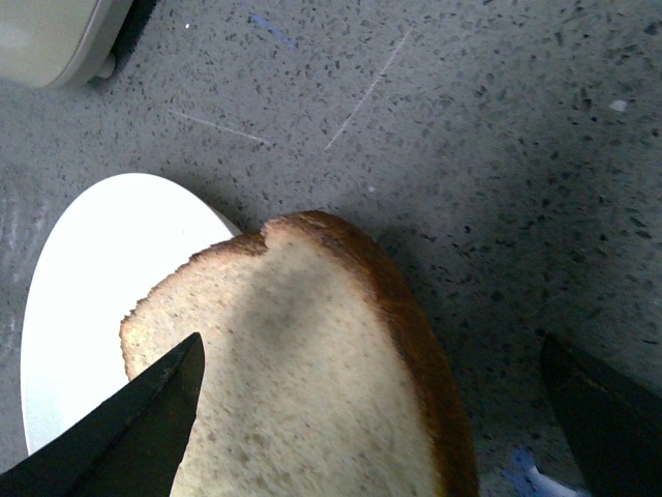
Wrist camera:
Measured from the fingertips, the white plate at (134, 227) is 5 inches away.
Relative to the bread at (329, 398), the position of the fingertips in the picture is higher.
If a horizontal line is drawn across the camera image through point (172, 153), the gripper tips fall below it.
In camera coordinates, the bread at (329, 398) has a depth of 4 inches.
